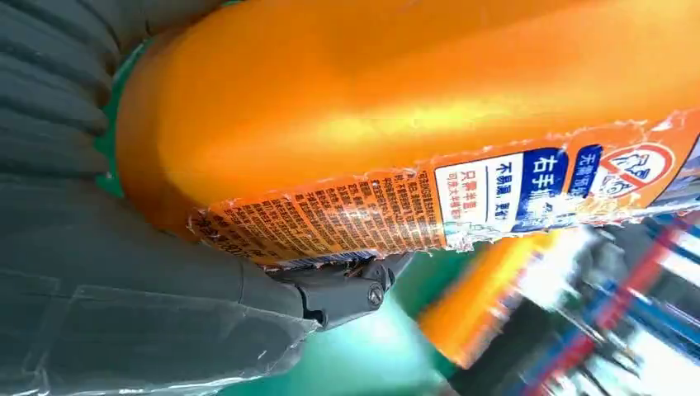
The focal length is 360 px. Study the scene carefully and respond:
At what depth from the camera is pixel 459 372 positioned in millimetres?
748

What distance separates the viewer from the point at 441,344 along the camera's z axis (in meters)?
0.458

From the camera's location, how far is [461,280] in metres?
0.476

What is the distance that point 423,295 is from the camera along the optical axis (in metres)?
0.469
